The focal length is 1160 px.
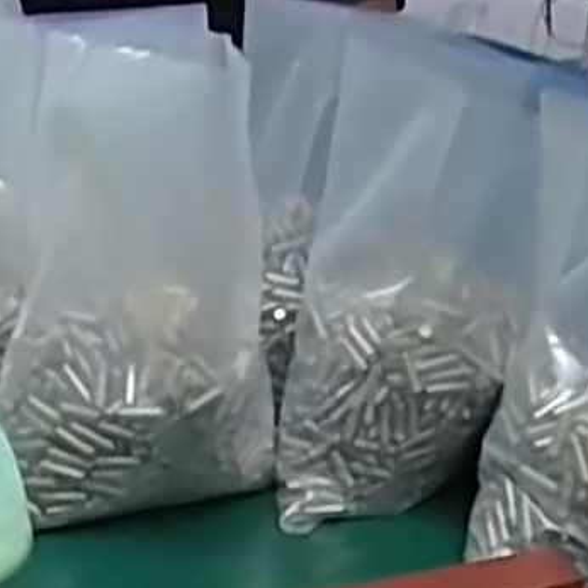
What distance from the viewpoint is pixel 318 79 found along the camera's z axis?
0.61m

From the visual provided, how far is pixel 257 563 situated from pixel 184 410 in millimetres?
91

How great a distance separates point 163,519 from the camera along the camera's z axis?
1.796 feet

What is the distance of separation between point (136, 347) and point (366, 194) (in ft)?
0.43

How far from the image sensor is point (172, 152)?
53.0 centimetres

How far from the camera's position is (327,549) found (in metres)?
0.55

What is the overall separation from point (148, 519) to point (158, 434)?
0.198 ft

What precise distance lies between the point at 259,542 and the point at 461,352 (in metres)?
0.13

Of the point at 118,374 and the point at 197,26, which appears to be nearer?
the point at 118,374

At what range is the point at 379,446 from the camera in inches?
21.56

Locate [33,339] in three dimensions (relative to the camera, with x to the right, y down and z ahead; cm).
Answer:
(-11.9, 2.1, 52.7)

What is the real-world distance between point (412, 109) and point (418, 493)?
187 millimetres

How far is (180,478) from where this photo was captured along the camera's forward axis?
0.54 meters

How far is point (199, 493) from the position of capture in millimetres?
551

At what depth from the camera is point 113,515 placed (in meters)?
0.54

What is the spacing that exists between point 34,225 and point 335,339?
0.531 feet

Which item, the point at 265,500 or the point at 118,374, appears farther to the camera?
the point at 265,500

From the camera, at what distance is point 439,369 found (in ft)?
1.77

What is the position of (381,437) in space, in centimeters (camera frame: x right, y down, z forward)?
(4.2, 6.8, 54.7)

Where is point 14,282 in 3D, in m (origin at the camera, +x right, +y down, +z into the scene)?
(-0.143, -0.005, 0.594)

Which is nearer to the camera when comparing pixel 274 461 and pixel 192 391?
pixel 192 391
